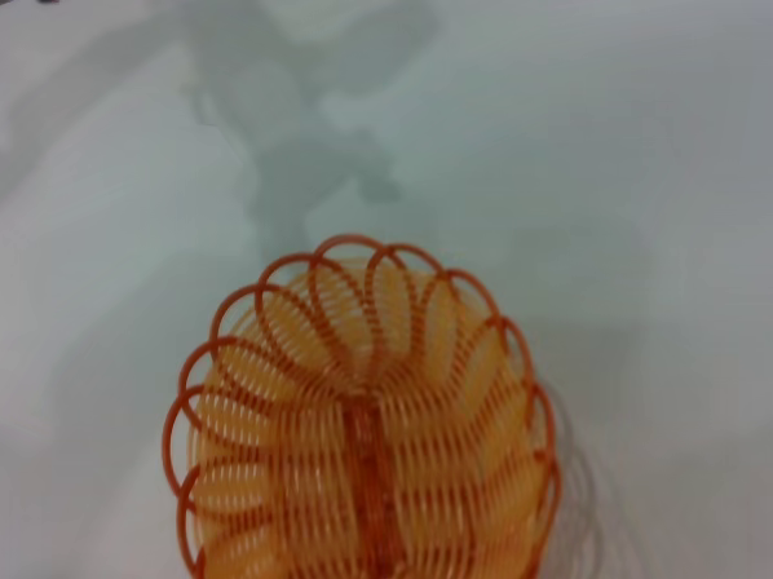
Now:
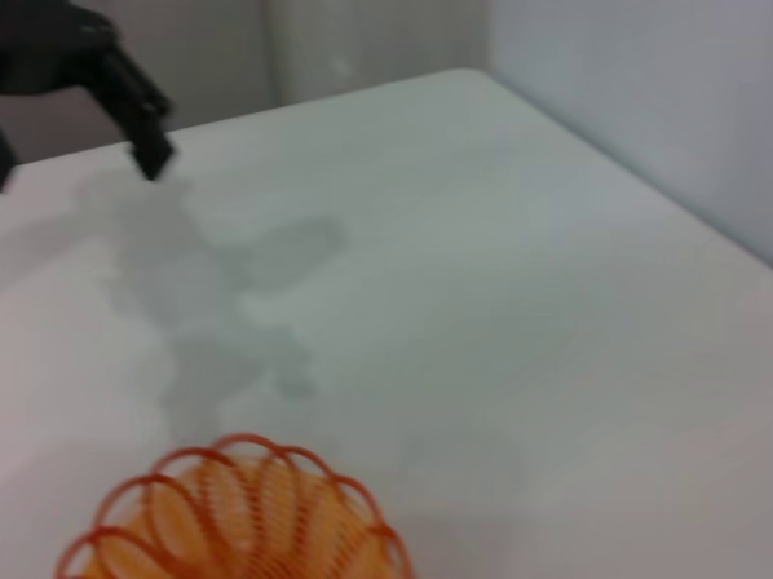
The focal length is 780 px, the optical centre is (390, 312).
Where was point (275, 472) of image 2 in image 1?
[385, 272]
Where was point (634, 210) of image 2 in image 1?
out of view
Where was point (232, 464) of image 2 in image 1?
[339, 268]
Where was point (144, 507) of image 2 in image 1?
[257, 316]
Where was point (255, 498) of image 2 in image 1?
[367, 301]
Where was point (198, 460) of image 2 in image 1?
[305, 267]
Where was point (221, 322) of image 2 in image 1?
[311, 124]
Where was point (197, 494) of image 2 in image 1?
[308, 300]
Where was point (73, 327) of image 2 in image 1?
[162, 143]
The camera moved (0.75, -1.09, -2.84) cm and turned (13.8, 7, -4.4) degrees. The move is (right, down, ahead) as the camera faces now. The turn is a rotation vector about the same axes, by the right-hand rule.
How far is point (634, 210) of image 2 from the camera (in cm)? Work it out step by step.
Match in image 1: out of view, so can't triangulate
Depth ≈ 60.2 cm
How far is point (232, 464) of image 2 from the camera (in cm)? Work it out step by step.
Match in image 1: (339, 268)
Lens distortion: small
Corrected for the turn = (339, 268) rotated by (-13.8, -7, 4.4) degrees = (236, 451)
Parallax in y = 451 − 464 = -13 px
Pixels from centre = 451 − 312 = 139 px
Depth = (focal length × move down − pixels from centre × move ahead) / parallax = (780 × (-1.09) − 139 × (-2.84)) / (-13) = (-850.2 − (-394.76)) / (-13) = -455.44 / (-13) = 35.0 cm
